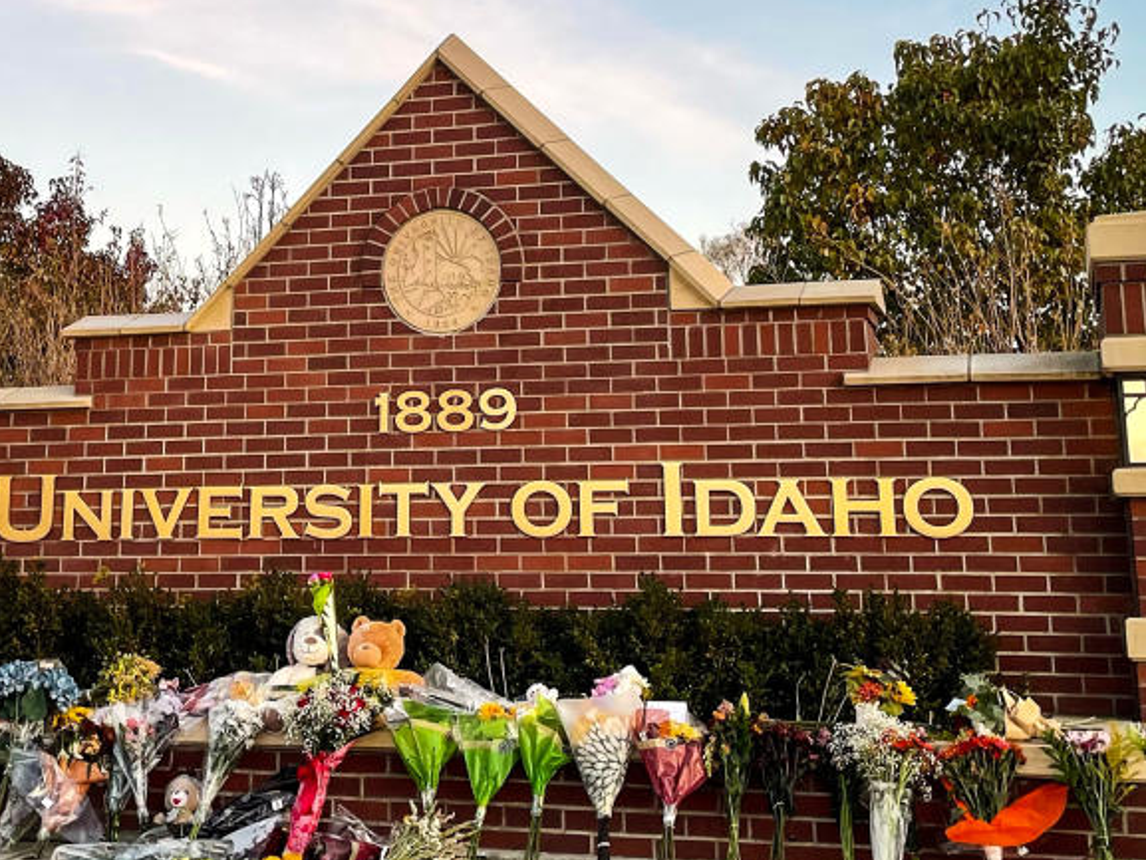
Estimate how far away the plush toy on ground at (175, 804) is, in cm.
684.8
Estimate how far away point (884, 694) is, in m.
5.949
